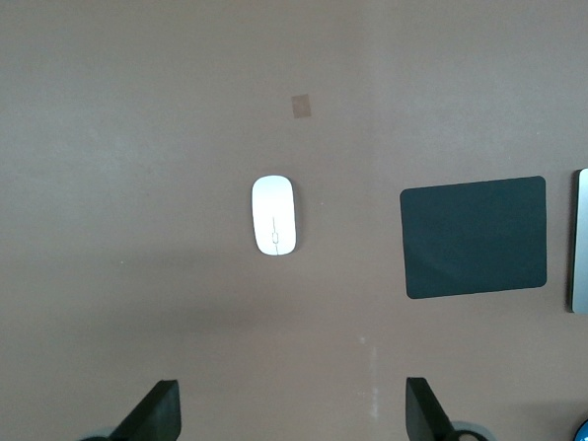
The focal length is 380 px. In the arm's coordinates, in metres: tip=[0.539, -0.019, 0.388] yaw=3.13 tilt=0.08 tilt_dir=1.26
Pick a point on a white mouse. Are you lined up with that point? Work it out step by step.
White mouse: pixel (272, 192)
Spot straight below the gripper: (318, 238)
Gap right in the picture ≈ -0.062 m
Gap up in the picture ≈ 0.067 m
Picture right, in the arm's axes = (cos(yaw), sin(yaw)) = (cos(3.13), sin(3.13)) = (-1.000, 0.012)
Picture up, in the arm's axes = (-sin(yaw), cos(yaw)) = (-0.012, -1.000)
Move = gap right · picture right + gap up · picture up = -0.062 · (-1.000, 0.012) + 0.067 · (-0.012, -1.000) = (0.061, -0.068) m
New position = tip + move = (0.539, -0.019) + (0.061, -0.068) = (0.600, -0.087) m
Distance to move = √(0.061² + (-0.068)²) = 0.091 m
Lined up (within 0.02 m)? 0.091 ≥ 0.02, so no
